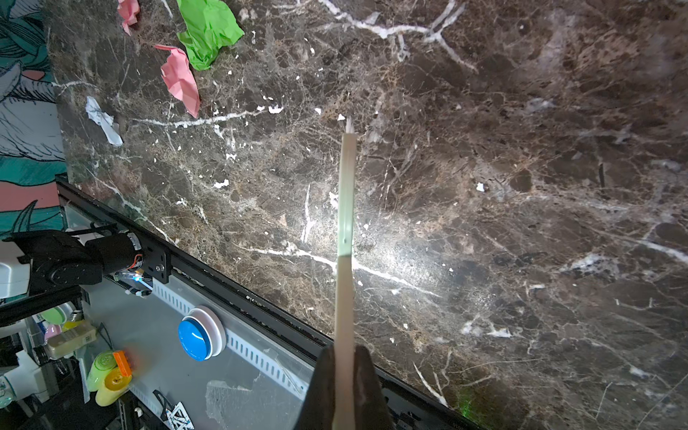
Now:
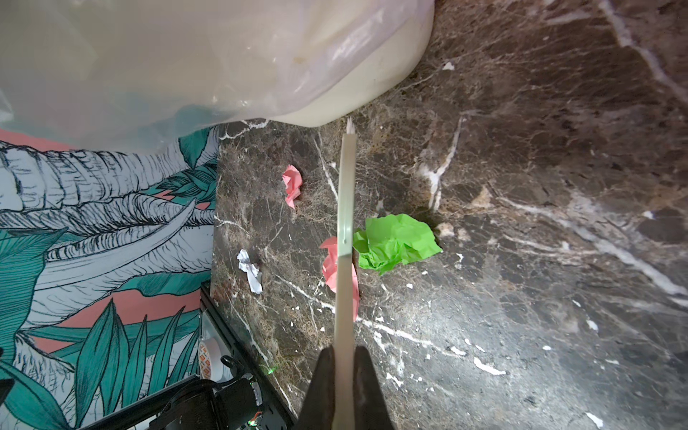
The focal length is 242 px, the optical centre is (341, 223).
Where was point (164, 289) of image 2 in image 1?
[0, 176]
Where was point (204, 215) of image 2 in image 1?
[39, 87]
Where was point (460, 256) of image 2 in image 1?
[254, 32]
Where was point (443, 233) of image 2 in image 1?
[243, 18]
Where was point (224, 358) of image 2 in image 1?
[94, 225]
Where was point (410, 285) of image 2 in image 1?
[230, 72]
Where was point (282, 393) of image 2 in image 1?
[158, 231]
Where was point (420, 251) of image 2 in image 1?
[231, 37]
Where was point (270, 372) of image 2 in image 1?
[145, 219]
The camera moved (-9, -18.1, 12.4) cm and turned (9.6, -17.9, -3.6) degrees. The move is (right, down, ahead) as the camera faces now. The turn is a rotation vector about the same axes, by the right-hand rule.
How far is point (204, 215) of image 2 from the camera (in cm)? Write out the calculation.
Match in image 1: (39, 87)
Lens distortion: small, but non-square pixels can throw off triangulation
Estimated depth ≈ 59.7 cm
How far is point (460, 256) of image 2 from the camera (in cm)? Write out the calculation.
Match in image 1: (254, 32)
Lens distortion: small, but non-square pixels can throw off triangulation
Estimated depth ≈ 19.5 cm
